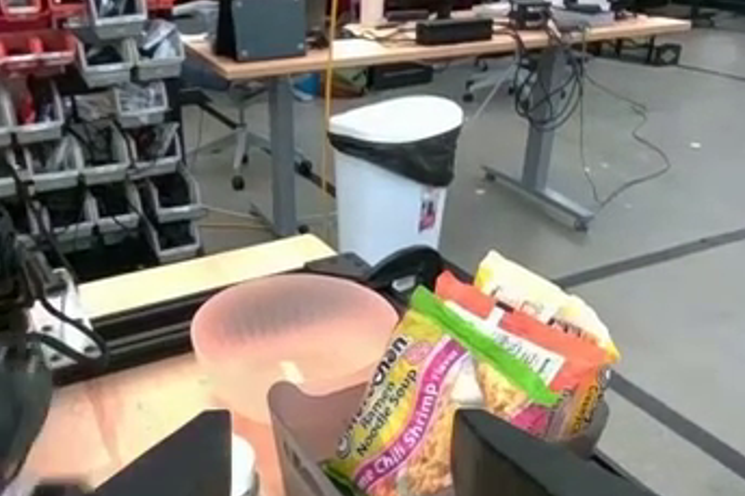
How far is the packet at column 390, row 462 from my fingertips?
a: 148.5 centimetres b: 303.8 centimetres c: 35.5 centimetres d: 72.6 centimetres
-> c
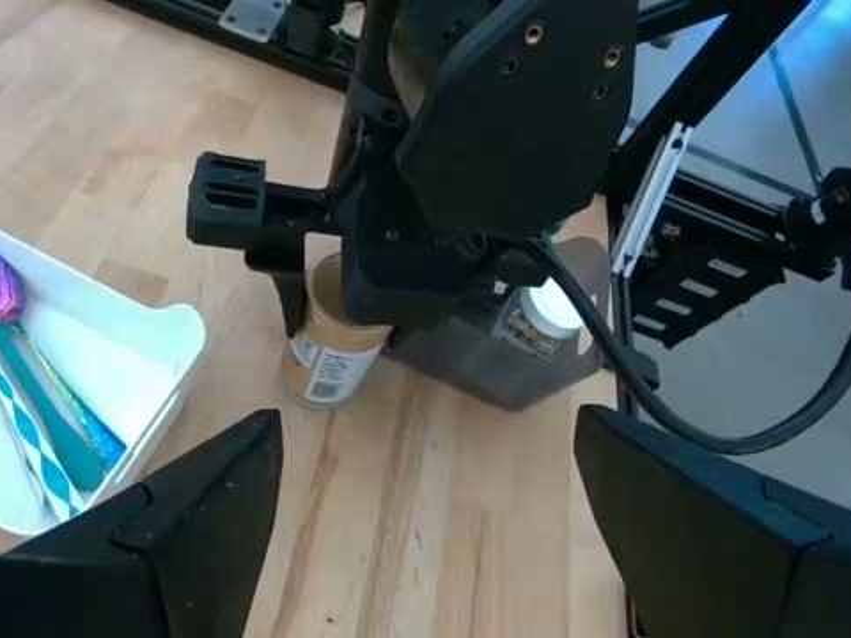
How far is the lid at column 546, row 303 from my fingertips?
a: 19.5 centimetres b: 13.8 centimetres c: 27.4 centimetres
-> c
